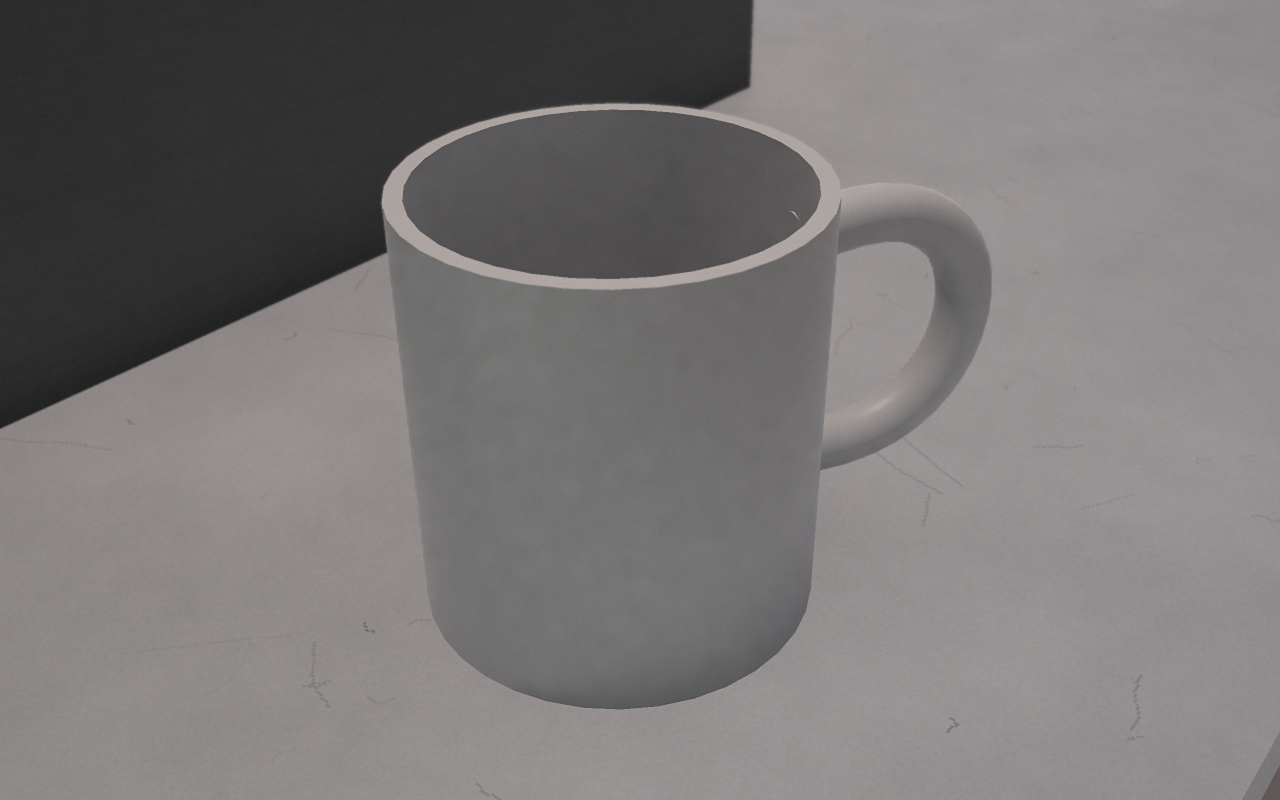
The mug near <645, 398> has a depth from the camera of 18.5 cm.
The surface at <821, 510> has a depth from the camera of 26.0 cm.
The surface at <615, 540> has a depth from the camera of 19.8 cm.
